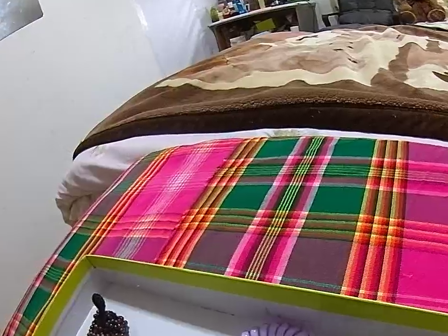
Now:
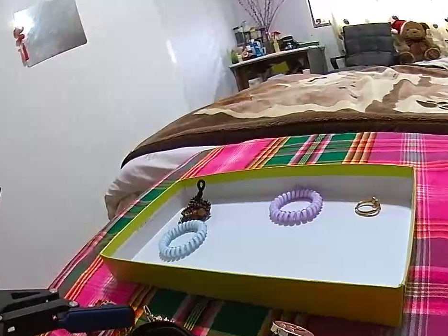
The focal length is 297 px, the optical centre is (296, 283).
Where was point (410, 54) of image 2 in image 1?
[412, 14]
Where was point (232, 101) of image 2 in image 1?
[204, 67]
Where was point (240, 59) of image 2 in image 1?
[221, 17]
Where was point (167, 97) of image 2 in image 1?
[136, 63]
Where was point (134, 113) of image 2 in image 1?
[99, 85]
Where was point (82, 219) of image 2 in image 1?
[47, 210]
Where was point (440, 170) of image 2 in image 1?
out of view
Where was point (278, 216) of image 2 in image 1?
out of view
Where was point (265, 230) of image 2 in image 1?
out of view
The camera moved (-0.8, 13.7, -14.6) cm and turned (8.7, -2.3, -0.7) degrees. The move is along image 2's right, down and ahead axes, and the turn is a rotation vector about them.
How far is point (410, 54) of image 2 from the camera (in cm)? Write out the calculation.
Match in image 1: (412, 14)
Lens distortion: too large to triangulate
Estimated depth: about 167.2 cm
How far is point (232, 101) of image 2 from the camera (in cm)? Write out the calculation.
Match in image 1: (204, 67)
Lens distortion: too large to triangulate
Estimated depth: about 97.6 cm
